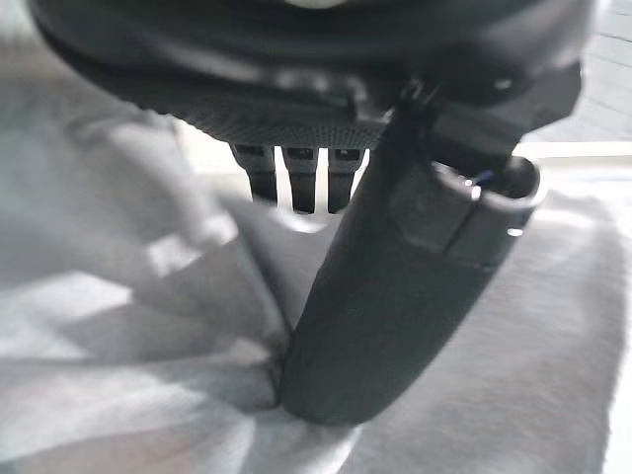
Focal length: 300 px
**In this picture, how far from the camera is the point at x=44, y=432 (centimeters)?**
7.6 centimeters

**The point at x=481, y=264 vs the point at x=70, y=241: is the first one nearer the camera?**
yep

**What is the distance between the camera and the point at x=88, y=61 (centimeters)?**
5.2 centimeters

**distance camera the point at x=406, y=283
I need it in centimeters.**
6.6 centimeters

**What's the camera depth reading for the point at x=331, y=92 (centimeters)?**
5.4 centimeters

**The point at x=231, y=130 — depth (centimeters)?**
7.3 centimeters

